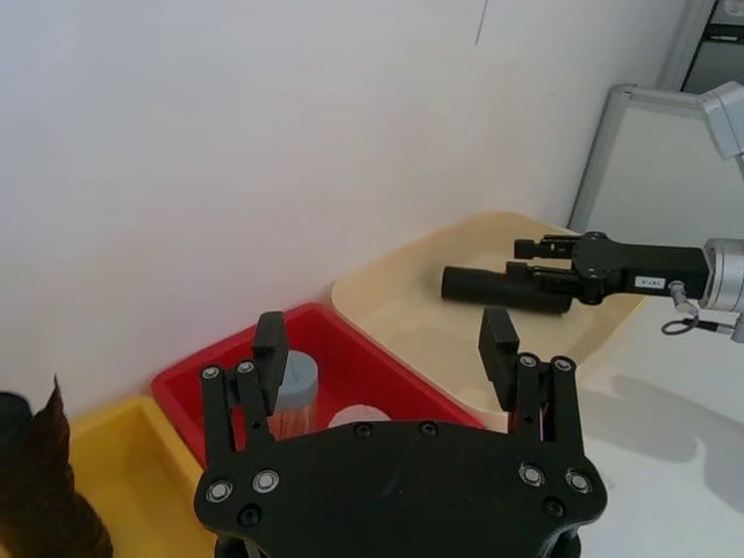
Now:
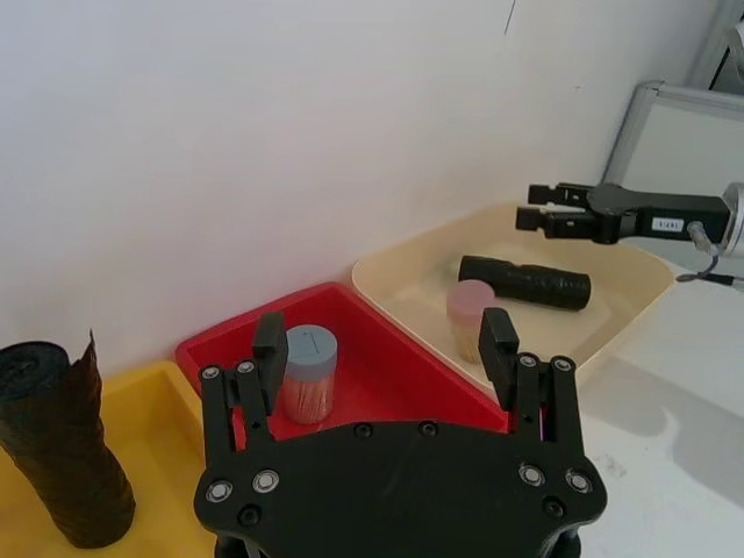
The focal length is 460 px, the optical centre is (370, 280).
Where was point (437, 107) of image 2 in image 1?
[410, 122]
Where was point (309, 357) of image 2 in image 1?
[290, 385]
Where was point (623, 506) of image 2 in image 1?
[613, 519]
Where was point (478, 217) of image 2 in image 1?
[458, 228]
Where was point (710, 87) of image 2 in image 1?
[682, 87]
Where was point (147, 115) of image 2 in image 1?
[107, 150]
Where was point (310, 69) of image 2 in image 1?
[277, 92]
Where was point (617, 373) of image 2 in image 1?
[603, 380]
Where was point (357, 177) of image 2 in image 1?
[332, 196]
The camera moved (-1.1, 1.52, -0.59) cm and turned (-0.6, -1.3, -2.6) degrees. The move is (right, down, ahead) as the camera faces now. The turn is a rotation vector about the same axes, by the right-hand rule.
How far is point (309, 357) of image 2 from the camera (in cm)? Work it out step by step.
Same point in image 1: (290, 385)
Lens distortion: small
With the camera's turn undone = (290, 385) rotated by (0.6, 1.3, 2.6) degrees = (296, 376)
Parallax in y = 376 - 357 = 19 px
Pixels from centre = 376 - 280 = 96 px
Depth = (focal length · move down - pixels from centre · move ahead) / parallax = (460 · 1.52 - 96 · (-0.59)) / 19 = (699.2 - (-56.64)) / 19 = 755.84 / 19 = 39.8 cm
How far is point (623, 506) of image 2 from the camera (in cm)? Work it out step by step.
Same point in image 1: (613, 519)
Lens distortion: small
With the camera's turn undone = (613, 519) rotated by (0.6, 1.3, 2.6) degrees = (614, 527)
Parallax in y = 527 - 506 = 21 px
Pixels from centre = 527 - 280 = 247 px
Depth = (focal length · move down - pixels from centre · move ahead) / parallax = (460 · 1.52 - 247 · (-0.59)) / 21 = (699.2 - (-145.73)) / 21 = 844.93 / 21 = 40.2 cm
